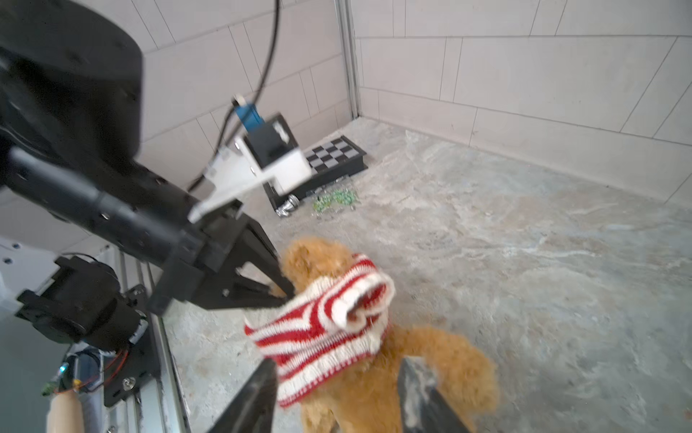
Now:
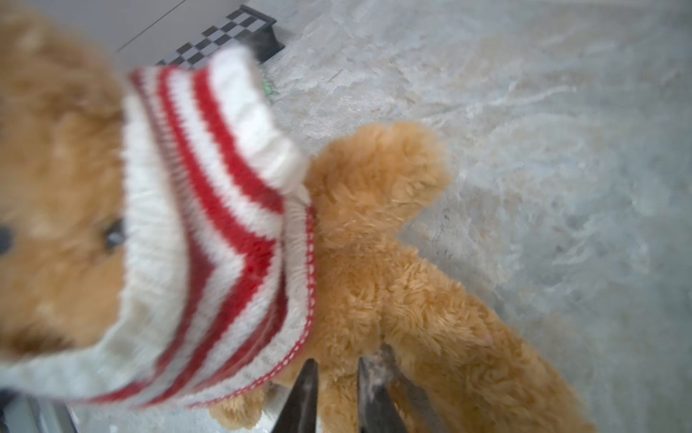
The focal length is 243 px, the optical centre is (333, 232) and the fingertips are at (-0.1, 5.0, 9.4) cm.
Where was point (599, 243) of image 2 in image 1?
[604, 387]
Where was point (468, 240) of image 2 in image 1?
[496, 355]
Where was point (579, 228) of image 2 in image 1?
[588, 370]
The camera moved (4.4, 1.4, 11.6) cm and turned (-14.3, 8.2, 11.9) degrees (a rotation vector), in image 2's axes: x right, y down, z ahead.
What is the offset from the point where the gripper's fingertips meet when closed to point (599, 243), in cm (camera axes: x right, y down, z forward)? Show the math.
Match in image 1: (604, 387)
Lens distortion: small
With the camera's turn undone = (604, 387) rotated by (14.3, -8.2, -11.9) degrees = (533, 257)
Disparity in x = 533 - 599 = -66 px
Pixels from centre = 533 - 333 = 200 px
Depth = (focal length * move right - pixels from centre * move ahead) / disparity = (243 * 4.4 - 200 * 11.6) / (-66) = (1069.2 - 2320) / (-66) = -1250.8 / (-66) = 19.0 cm
Right of the camera ~ 20.9 cm
Down from the camera ~ 0.7 cm
From the fingertips = (right, down, depth) - fingertips = (20.9, 0.7, 19.0) - (-0.1, 5.0, 9.4) = (21.0, -4.3, 9.6) cm
Between the fingers? no
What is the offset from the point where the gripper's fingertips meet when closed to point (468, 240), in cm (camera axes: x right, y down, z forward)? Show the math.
Match in image 1: (496, 355)
Lens distortion: small
With the camera's turn undone = (496, 355) rotated by (14.3, -8.2, -11.9) degrees = (453, 253)
Disparity in x = 453 - 468 = -15 px
Pixels from centre = 453 - 333 = 120 px
Depth = (focal length * move right - pixels from centre * move ahead) / disparity = (243 * 4.4 - 120 * 11.6) / (-15) = (1069.2 - 1392) / (-15) = -322.8 / (-15) = 21.5 cm
Right of the camera = (x - centre x) * depth / focal length = (468 - 333) * 21.5 / 243 = 11.9 cm
Down from the camera = (y - centre y) * depth / focal length = (240 - 232) * 21.5 / 243 = 0.7 cm
From the fingertips = (right, down, depth) - fingertips = (11.9, 0.7, 21.5) - (-0.1, 5.0, 9.4) = (12.0, -4.3, 12.1) cm
Between the fingers? no
